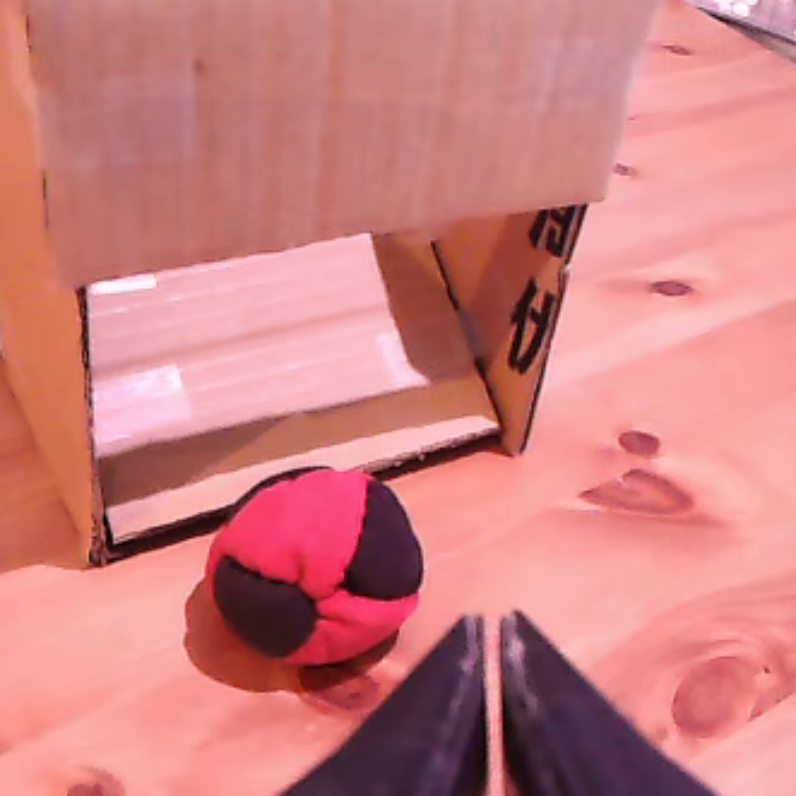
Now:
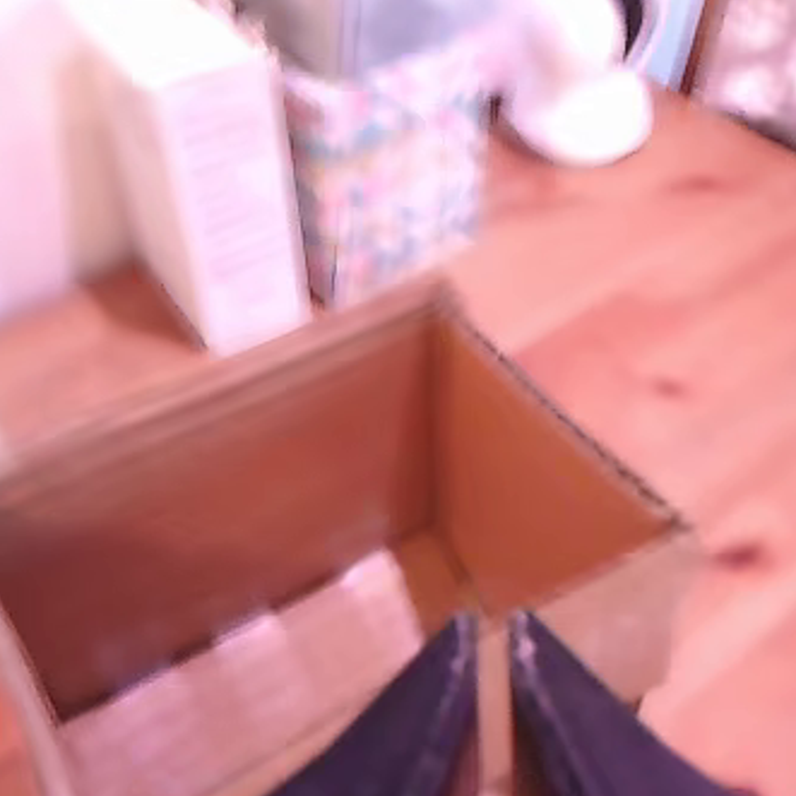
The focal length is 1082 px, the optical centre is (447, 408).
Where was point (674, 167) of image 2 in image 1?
[656, 35]
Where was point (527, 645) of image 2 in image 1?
on the gripper
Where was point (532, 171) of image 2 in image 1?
hidden
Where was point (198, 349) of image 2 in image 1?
hidden
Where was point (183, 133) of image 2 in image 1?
out of view
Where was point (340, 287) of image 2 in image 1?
hidden
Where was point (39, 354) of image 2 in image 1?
hidden
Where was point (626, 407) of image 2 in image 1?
hidden
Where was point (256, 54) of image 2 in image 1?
out of view
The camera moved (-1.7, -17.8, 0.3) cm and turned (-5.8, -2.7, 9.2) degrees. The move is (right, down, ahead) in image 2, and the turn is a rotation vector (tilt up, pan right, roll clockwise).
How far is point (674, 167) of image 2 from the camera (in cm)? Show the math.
Same point in image 1: (656, 35)
Lens distortion: small
Corrected for the turn = (656, 35) rotated by (5.8, 2.7, -9.2) degrees = (644, -131)
Shift in y = -131 - 167 = -298 px
Pixels from centre = -131 - 408 = -539 px
Depth = (focal length * move down - pixels from centre * move ahead) / shift = (1082 * (-17.8) - (-539) * 0.3) / (-298) = (-19259.6 - (-161.7)) / (-298) = -19097.9 / (-298) = 64.1 cm
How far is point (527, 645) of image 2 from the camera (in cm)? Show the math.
Same point in image 1: it moves with the camera, so can't triangulate
Depth by eye ~ 11.8 cm
